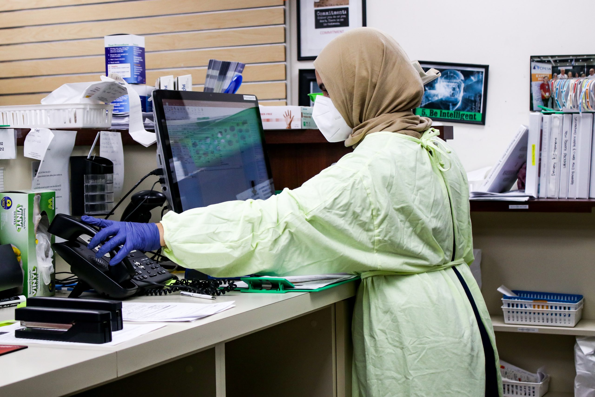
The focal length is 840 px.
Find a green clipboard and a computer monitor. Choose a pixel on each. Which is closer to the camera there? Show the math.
Green clipboard: pixel (281, 285), depth ≈ 170.6 cm
Computer monitor: pixel (210, 148), depth ≈ 203.3 cm
Compare the depths: 170.6 < 203.3
Answer: green clipboard
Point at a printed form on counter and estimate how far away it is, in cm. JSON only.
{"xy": [171, 311], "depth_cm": 153.2}
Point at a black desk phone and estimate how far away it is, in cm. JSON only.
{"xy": [100, 267], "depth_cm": 165.1}
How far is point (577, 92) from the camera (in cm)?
273.8
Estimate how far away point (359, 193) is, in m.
1.677
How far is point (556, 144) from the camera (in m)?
2.726
